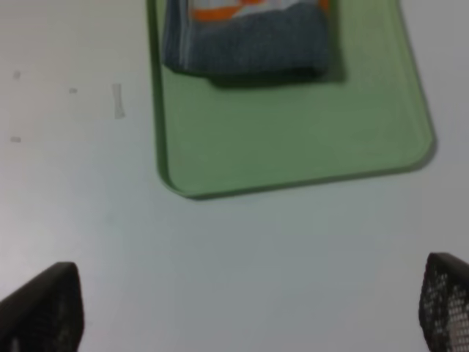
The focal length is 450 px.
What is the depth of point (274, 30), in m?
0.436
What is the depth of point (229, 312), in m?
0.398
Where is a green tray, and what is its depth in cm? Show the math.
Position in the image: (357, 122)
Edge pixels: (155, 99), (418, 83)
Size in pixels = √((418 − 155)² + (99 − 83)²) = 263 px
Physical size ≈ 27.3 cm
Distance = focal length × physical size / size in pixels = 450 × 27.3 / 263 = 46.7 cm
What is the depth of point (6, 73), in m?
0.488
